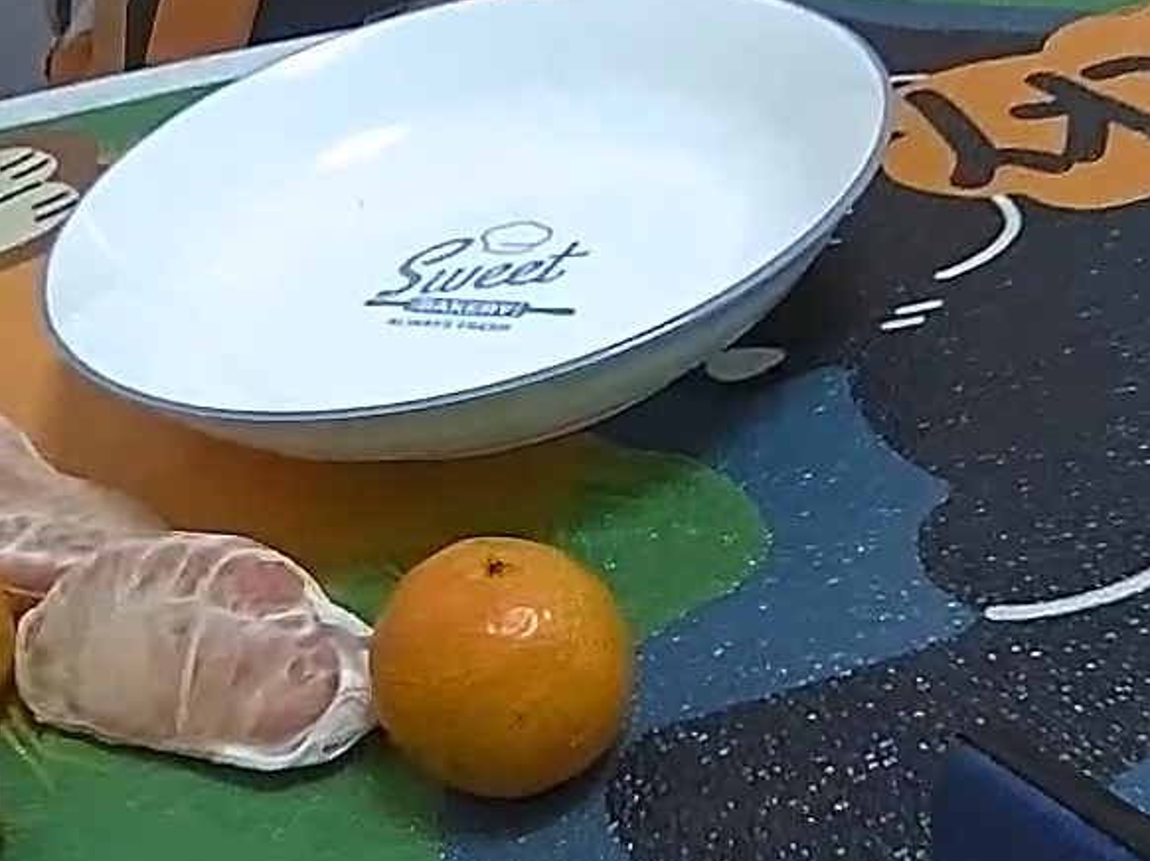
Is it left or right that the pomelo segment needs to move in order to be horizontally centred in the image?
right
From what you can see, is the mandarin too wide to fit between fingers opened to 21 mm? Yes or no?
Yes.
Toward which side of the frame must the mandarin be moved to get to the pomelo segment? Say left or right.
left
